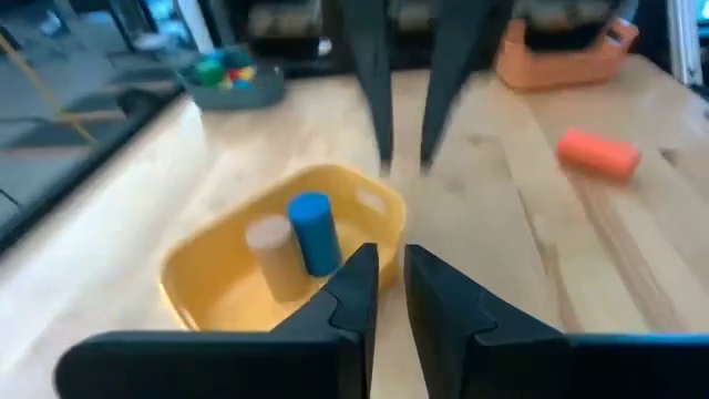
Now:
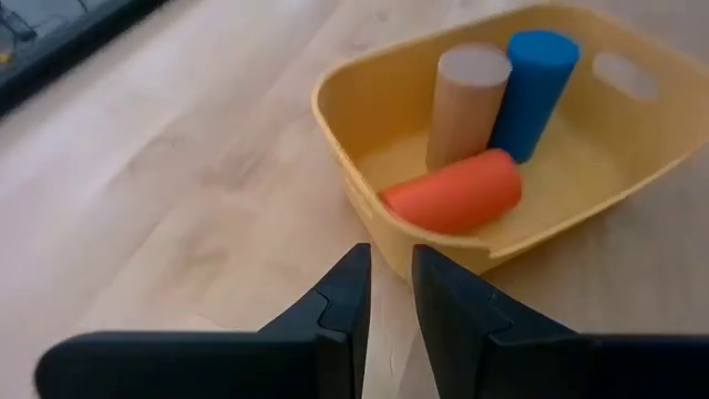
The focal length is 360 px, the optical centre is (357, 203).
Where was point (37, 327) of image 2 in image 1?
out of view
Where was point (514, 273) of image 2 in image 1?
hidden
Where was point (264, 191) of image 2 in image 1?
hidden
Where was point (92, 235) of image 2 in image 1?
out of view
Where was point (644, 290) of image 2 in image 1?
[406, 341]
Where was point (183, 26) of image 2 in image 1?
[82, 216]
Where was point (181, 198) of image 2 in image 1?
hidden
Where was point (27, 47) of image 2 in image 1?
out of view
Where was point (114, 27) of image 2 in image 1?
[20, 231]
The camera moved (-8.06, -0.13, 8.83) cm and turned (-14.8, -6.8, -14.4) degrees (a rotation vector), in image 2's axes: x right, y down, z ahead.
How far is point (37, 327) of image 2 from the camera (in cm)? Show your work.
In image 1: out of view, so can't triangulate
Estimated depth ≈ 15.6 cm
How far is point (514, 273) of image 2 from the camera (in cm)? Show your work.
In image 1: hidden, so can't triangulate
Estimated depth ≈ 16.2 cm
